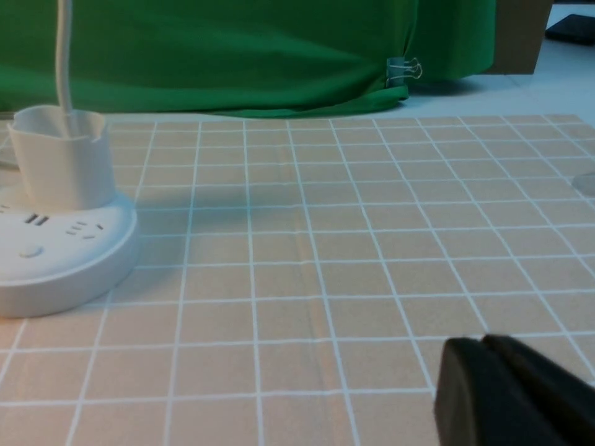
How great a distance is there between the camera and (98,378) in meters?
0.313

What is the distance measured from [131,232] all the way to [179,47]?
0.953 ft

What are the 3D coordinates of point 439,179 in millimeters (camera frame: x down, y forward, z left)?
(-41, 535, -133)

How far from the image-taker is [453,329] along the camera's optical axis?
363mm

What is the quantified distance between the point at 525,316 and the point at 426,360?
87mm

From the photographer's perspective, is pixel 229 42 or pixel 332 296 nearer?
pixel 332 296

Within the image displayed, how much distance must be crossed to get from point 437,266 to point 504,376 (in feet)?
1.091

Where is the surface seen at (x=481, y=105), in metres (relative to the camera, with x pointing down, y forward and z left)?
(-0.142, 0.694, -0.221)

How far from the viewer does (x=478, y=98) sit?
2.343 feet

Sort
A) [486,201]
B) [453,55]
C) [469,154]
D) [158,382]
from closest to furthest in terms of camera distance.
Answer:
[158,382]
[486,201]
[469,154]
[453,55]

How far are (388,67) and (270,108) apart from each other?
14.1cm

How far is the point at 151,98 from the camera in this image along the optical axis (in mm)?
623

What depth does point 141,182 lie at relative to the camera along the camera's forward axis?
49.9 centimetres

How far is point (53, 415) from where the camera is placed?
0.290 metres

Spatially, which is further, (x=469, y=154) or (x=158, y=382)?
(x=469, y=154)

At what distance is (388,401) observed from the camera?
0.311 meters

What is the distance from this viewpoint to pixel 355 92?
65.1 cm

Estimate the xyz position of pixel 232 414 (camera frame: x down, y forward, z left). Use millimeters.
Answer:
(102, 297, 35)

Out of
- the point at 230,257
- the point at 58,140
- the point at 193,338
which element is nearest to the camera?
the point at 193,338

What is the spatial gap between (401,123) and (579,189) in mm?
197

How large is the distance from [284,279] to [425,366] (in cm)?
11.4

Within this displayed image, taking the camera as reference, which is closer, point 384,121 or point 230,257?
point 230,257

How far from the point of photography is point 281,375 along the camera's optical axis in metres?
0.323
